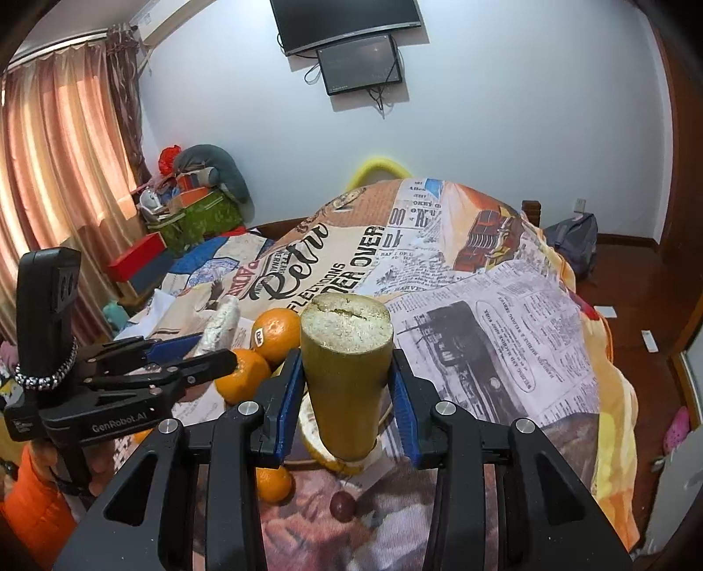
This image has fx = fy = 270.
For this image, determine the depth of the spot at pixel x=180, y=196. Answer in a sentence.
I'd estimate 135.6 centimetres.
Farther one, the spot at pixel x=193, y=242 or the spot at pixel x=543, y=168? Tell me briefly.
The spot at pixel x=193, y=242, I'd say.
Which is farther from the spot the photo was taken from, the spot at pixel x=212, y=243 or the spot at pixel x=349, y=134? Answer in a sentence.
I'd go with the spot at pixel x=349, y=134.
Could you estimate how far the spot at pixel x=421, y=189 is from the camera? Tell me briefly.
63.7 centimetres or so.
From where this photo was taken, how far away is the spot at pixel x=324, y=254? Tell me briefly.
Estimated at 56.2 centimetres.
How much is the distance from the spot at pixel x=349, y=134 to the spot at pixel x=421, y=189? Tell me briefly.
Somewhere around 92.9 centimetres.
